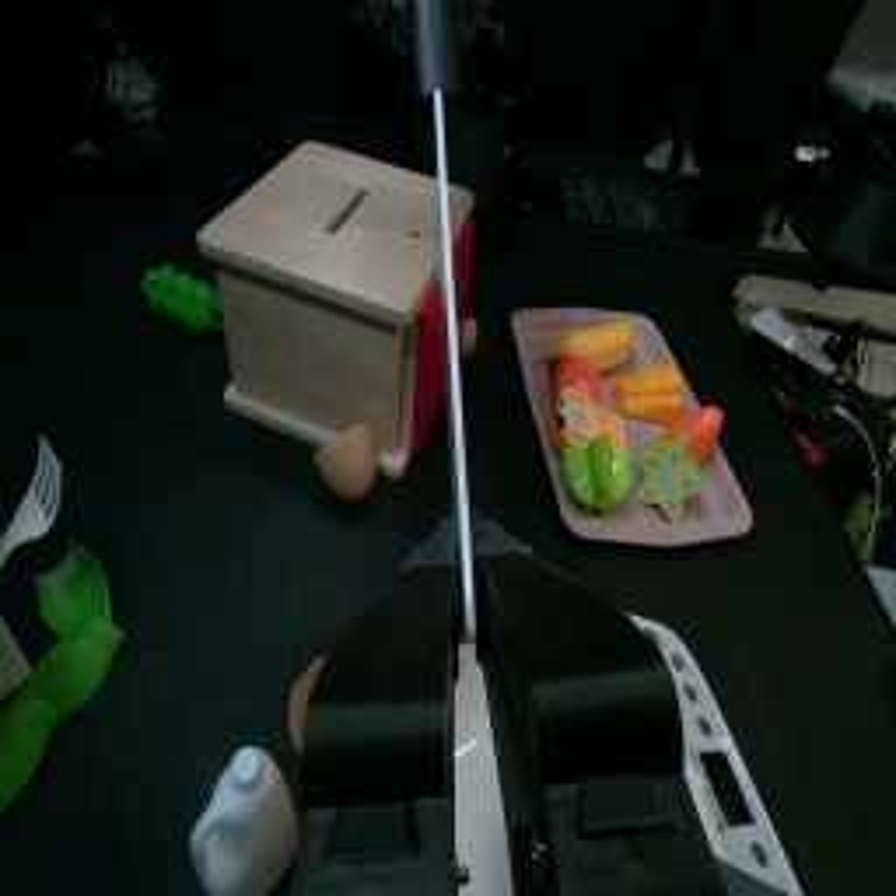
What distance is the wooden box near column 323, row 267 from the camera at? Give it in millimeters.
342 mm

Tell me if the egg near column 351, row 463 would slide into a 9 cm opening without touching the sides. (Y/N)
Y

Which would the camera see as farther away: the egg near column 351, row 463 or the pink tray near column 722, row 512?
the pink tray

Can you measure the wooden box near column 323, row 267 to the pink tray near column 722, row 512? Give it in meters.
0.323 m

